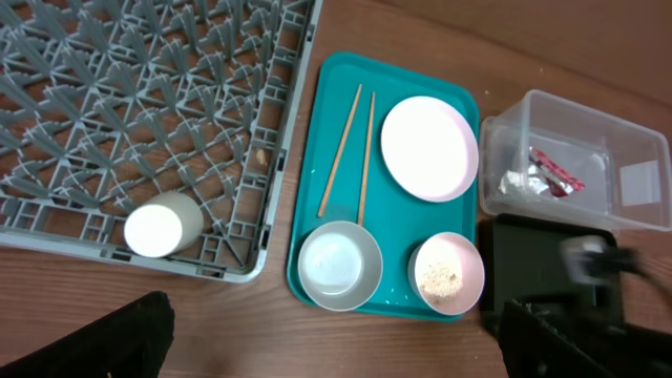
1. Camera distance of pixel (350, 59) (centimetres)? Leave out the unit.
57.9
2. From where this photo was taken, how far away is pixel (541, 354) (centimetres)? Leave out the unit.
7.7
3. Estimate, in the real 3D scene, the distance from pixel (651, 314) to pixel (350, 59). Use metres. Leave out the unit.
0.763
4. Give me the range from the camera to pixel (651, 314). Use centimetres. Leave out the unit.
66.6
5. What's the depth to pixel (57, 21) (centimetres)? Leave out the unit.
44.1
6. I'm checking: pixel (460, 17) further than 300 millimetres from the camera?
Yes.
